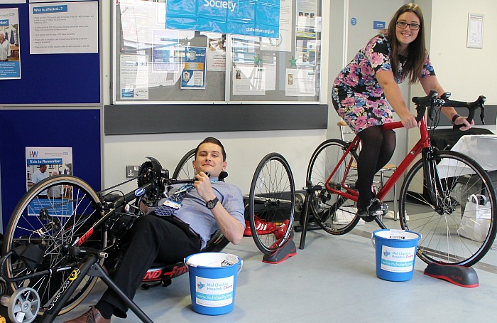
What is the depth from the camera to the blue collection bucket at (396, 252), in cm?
294.7
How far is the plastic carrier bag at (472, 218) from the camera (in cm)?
379.3
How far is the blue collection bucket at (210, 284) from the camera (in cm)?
243.0
